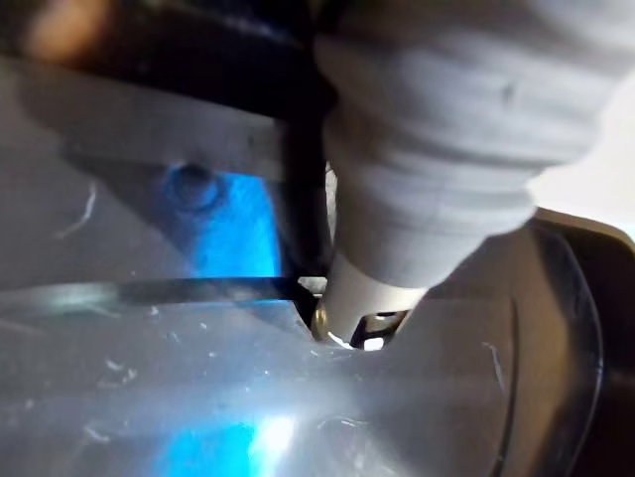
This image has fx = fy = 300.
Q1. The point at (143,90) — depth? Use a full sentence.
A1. The distance from the camera to the point at (143,90) is 9.0 centimetres.

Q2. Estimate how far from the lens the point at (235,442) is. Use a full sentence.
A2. Seen from the camera, the point at (235,442) lies at a depth of 10.2 centimetres.

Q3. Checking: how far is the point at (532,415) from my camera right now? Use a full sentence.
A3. From where the picture was taken, the point at (532,415) is about 17.5 centimetres away.

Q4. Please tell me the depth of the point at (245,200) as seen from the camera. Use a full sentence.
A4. From where the picture was taken, the point at (245,200) is about 10.2 centimetres away.

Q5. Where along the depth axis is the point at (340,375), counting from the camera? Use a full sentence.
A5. Seen from the camera, the point at (340,375) lies at a depth of 11.9 centimetres.

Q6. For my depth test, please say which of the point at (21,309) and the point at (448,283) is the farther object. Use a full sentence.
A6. Of the point at (21,309) and the point at (448,283), the one sitting further away is the point at (448,283).

